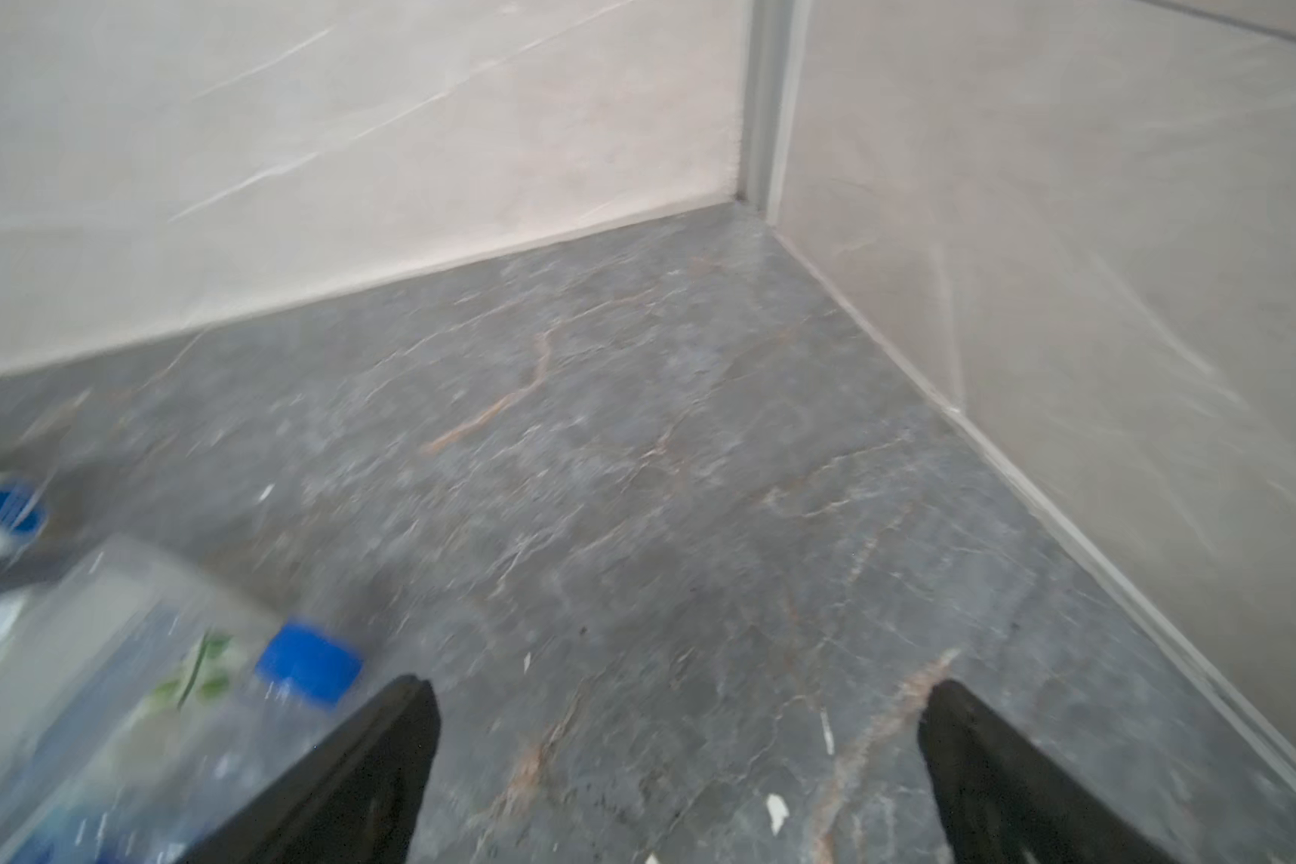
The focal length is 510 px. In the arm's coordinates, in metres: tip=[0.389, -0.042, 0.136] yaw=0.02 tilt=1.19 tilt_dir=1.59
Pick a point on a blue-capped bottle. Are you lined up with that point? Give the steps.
Blue-capped bottle: pixel (166, 665)
Spot straight below the gripper: (677, 797)
Offset right in the image ≈ -0.181 m
Offset up in the image ≈ 0.034 m
Image right, in the arm's axes = (cos(yaw), sin(yaw)) = (cos(0.02), sin(0.02)) = (1.000, 0.020)
Image up, in the arm's axes = (-sin(yaw), cos(yaw)) = (-0.020, 1.000)
Move = offset right × image right + offset up × image up = -0.181 × (1.000, 0.020) + 0.034 × (-0.020, 1.000) = (-0.182, 0.030) m
Target = tip + move = (0.389, -0.042) + (-0.182, 0.030) = (0.207, -0.012) m
Distance to move = √((-0.182)² + 0.030²) = 0.184 m
Lined up (within 0.02 m)? 0.184 ≥ 0.02, so no
